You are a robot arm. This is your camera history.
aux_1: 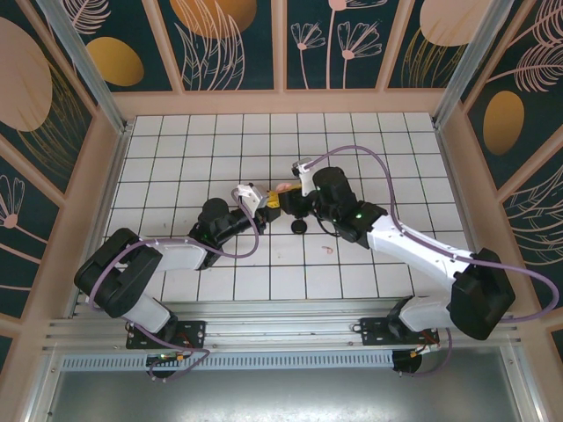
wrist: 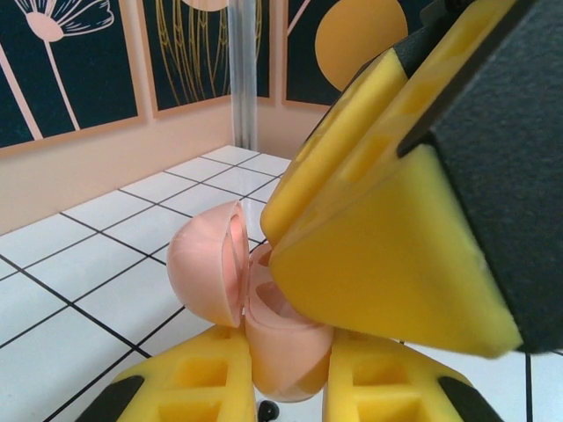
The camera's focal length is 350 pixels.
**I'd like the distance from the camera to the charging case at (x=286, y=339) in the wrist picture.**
The charging case at (x=286, y=339) in the wrist picture sits about 73mm away.

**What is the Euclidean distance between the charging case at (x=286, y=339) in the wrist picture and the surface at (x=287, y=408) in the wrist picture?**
It's about 225mm.

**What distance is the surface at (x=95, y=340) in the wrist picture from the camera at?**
The camera is 313mm from the surface at (x=95, y=340) in the wrist picture.

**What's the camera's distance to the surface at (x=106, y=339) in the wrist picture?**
It's 315mm away.

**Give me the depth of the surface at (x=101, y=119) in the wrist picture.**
539mm.

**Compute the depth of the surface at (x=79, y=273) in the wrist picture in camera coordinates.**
Somewhere near 394mm.

